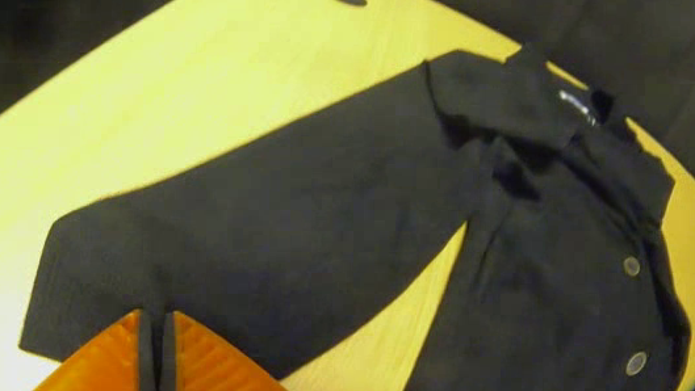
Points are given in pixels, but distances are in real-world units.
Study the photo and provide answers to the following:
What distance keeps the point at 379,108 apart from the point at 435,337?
17.9cm

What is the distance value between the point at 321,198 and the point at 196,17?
20.6cm

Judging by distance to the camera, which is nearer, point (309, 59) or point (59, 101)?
point (59, 101)

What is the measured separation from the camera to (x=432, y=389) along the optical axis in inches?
7.20

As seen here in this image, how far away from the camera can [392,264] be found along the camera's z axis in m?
0.221

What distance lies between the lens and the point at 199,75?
0.252 meters

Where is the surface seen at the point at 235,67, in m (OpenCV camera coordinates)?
(-0.075, -0.102, 0.272)

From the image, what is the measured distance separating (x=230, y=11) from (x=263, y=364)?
311 mm

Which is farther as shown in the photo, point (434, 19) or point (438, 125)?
point (434, 19)

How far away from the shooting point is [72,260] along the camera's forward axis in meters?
0.145

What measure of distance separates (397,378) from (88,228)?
0.166 m

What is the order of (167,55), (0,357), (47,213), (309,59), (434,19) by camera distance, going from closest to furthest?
(0,357)
(47,213)
(167,55)
(309,59)
(434,19)

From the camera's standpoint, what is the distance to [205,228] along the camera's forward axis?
0.186m

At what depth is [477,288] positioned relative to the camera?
227 millimetres

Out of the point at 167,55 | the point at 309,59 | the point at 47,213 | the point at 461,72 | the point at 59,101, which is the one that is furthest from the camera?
the point at 461,72

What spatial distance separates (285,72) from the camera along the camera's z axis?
28.8 cm

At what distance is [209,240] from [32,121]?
0.414ft

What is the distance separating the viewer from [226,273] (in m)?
0.178

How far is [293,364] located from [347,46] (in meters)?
0.286

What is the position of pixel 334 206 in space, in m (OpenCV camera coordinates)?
(-0.007, 0.007, 0.228)

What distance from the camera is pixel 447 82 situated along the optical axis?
0.351 m

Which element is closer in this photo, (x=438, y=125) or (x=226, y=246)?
(x=226, y=246)

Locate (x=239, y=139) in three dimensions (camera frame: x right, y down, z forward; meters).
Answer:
(-0.062, -0.036, 0.232)
